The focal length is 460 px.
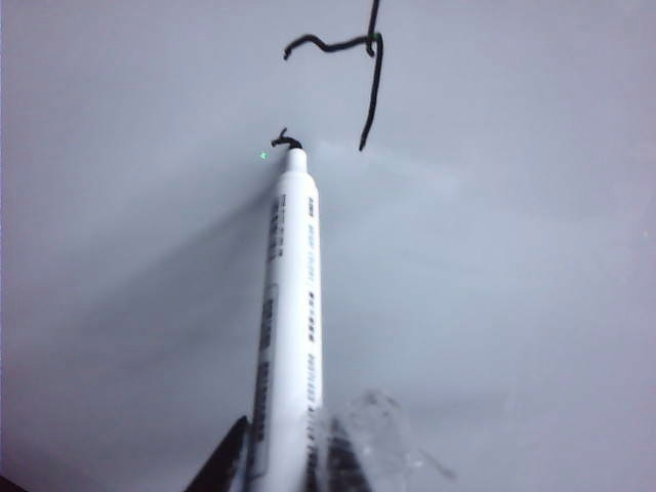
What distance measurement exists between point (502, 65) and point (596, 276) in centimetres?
7.0

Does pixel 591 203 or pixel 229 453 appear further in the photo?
pixel 591 203

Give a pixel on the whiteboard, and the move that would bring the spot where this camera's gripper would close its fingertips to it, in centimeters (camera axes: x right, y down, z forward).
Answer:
[533, 288], offset (7.3, -2.3, 5.6)

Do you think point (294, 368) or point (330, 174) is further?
point (330, 174)

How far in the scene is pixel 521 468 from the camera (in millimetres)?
185

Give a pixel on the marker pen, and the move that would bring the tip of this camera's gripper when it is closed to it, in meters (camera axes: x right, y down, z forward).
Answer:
[289,319], offset (-0.001, -0.020, 0.010)

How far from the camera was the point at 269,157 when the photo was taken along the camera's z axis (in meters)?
0.168

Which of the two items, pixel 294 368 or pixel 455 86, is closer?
pixel 294 368

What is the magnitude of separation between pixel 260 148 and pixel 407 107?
55mm

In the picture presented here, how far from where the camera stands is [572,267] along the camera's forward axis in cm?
14.5

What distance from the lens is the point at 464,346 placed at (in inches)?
6.73

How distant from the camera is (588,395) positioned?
0.161 metres

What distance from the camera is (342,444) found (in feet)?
0.294

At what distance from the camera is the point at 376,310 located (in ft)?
0.587

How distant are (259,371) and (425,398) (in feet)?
0.351

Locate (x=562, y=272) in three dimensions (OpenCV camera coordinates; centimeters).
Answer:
(7.1, 0.9, 14.6)

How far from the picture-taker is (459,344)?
0.172 m

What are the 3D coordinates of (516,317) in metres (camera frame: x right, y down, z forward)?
(0.062, 0.025, 0.158)

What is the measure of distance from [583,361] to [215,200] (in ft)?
0.471
